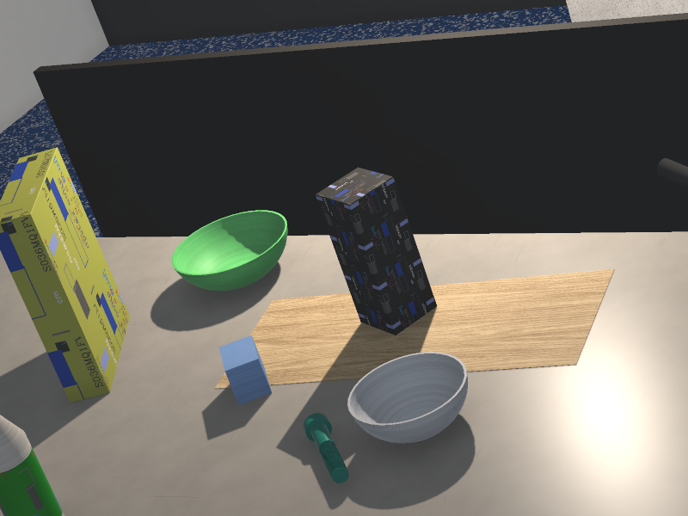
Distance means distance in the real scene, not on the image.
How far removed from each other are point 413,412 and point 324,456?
12.2cm

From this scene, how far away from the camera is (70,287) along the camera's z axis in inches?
90.20

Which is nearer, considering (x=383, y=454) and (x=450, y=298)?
(x=383, y=454)

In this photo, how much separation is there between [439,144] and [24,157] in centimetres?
63.4

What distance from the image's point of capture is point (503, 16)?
4870mm

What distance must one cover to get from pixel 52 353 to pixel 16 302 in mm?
381

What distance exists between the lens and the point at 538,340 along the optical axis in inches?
83.39

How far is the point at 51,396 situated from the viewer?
7.801 ft

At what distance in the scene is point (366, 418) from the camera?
2044 millimetres

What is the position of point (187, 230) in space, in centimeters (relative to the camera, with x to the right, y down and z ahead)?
(-26.4, -4.6, 304.4)

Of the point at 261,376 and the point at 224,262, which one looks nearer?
the point at 261,376

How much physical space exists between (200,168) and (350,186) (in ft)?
2.609

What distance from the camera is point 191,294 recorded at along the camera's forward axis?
8.232 feet

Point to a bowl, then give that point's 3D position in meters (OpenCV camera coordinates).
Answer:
(232,250), at (-0.158, -0.010, 2.557)

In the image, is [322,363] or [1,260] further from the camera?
[1,260]

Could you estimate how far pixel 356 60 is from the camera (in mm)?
2662

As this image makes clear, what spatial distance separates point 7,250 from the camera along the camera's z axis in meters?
2.239

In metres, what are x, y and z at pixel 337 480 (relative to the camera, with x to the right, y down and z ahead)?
(-0.007, 0.244, 1.975)
